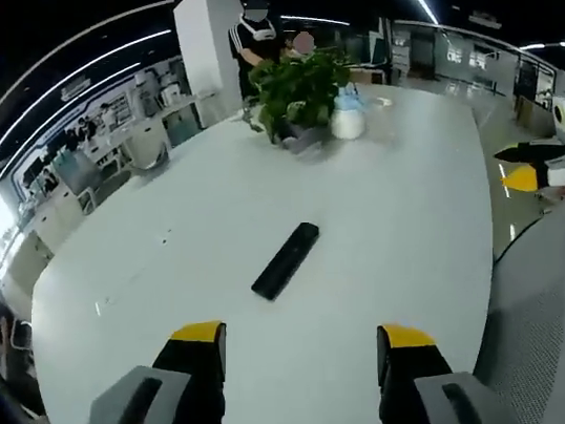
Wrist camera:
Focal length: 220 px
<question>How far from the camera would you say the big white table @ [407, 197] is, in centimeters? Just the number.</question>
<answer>40.0</answer>
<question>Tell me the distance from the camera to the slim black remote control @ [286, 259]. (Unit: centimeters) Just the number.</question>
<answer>34.3</answer>
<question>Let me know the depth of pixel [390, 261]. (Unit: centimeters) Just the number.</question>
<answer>30.7</answer>
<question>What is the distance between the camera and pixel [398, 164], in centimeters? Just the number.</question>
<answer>49.5</answer>
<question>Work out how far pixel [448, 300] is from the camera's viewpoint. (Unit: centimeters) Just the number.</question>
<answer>22.9</answer>
